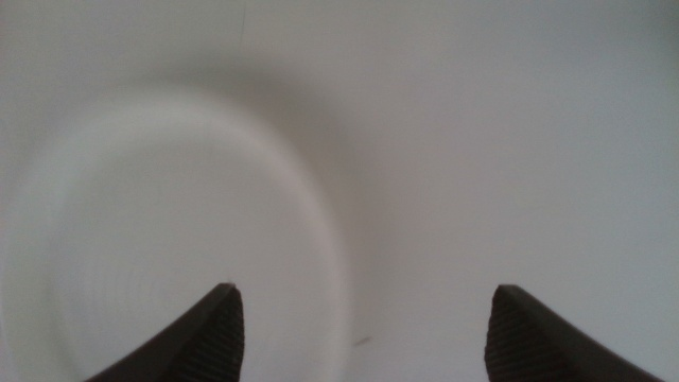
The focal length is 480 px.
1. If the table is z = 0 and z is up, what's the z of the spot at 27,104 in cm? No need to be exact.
0 centimeters.
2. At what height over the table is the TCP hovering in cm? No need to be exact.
10 centimeters.
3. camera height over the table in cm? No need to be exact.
22 centimeters.
